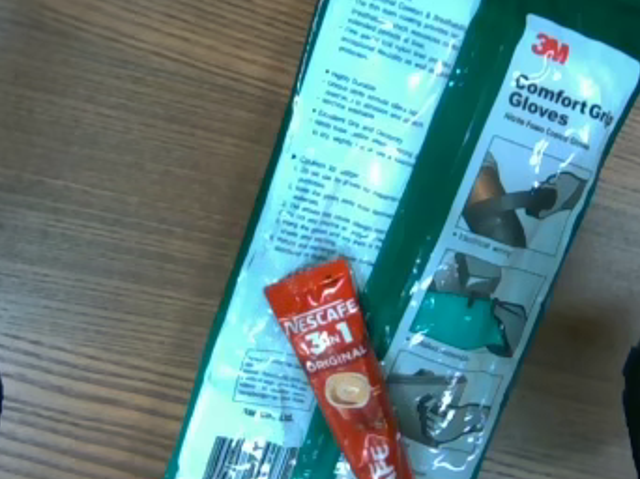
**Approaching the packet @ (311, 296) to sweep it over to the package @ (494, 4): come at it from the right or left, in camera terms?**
Left.

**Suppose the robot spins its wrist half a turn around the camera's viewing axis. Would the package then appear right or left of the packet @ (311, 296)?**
Left.

